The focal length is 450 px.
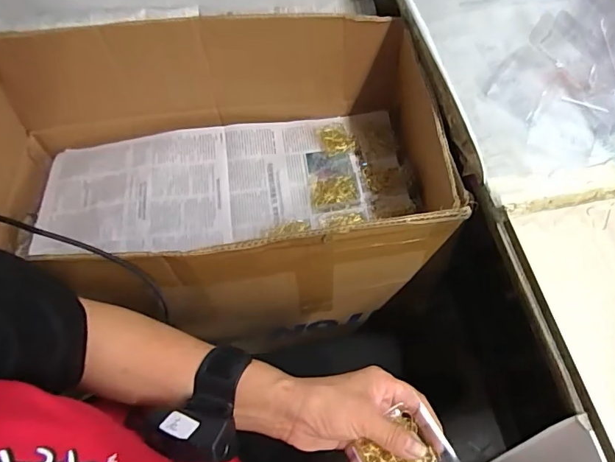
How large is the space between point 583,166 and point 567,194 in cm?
4.4

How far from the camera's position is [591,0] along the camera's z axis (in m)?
0.550

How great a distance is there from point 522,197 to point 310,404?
286mm

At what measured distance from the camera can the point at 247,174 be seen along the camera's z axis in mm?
743

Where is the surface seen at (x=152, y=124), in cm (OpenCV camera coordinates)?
(-25.2, -17.5, 79.6)

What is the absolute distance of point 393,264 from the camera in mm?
547

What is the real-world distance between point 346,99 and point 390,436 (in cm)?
56.8

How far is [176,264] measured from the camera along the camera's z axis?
1.535ft

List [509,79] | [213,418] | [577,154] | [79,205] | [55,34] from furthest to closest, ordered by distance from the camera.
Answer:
[79,205], [55,34], [509,79], [577,154], [213,418]

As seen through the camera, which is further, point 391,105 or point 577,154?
point 391,105

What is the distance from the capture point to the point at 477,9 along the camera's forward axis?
582mm

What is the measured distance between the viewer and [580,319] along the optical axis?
36.9 centimetres

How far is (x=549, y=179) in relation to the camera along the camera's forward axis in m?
0.442

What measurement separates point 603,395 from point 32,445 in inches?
15.26

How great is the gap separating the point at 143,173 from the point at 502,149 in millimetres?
540

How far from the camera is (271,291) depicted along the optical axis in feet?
1.805

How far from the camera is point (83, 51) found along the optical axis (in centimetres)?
67.8

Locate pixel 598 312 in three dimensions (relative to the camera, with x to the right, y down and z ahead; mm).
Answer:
(257, 71, 369)

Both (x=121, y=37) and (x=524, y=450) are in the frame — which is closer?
(x=524, y=450)

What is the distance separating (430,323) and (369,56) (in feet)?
2.166

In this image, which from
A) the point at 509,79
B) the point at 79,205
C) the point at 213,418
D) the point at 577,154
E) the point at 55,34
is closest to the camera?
the point at 213,418

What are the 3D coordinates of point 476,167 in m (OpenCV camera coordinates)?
(0.181, -0.067, 0.465)

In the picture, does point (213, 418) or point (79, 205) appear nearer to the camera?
point (213, 418)
